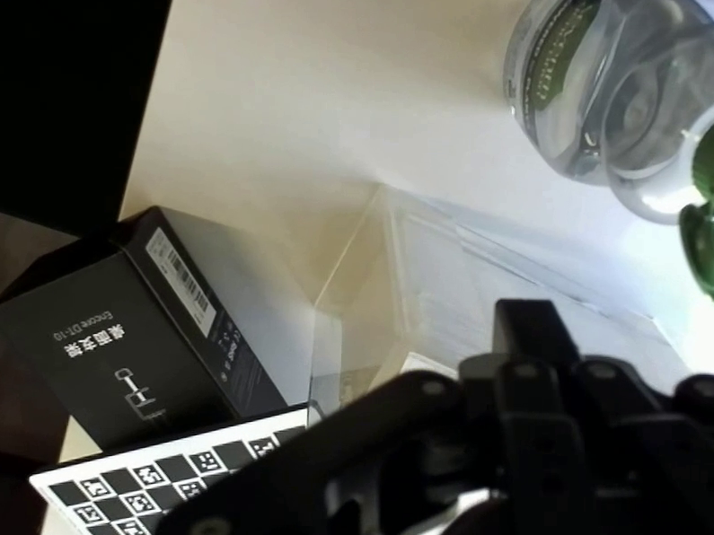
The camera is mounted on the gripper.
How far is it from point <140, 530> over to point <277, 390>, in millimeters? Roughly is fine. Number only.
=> 121
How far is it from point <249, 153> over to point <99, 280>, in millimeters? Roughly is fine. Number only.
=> 110
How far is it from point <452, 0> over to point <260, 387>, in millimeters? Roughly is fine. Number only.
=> 264
